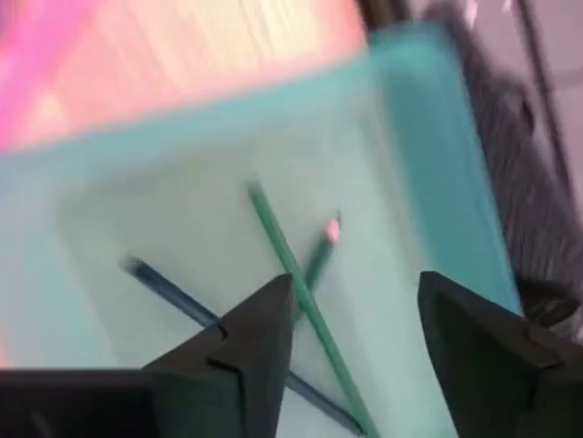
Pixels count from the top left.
Query: Depth to the point at (111, 410), please. Report lengths in centimeters.
Result: 3.7cm
Query: Depth to the point at (346, 337), please. Report lengths in centimeters.
Result: 21.6cm
Query: Depth to the point at (186, 309), please. Report lengths in centimeters.
Result: 19.4cm
Query: Depth to the point at (439, 117), please. Report lengths in centimeters.
Result: 16.7cm
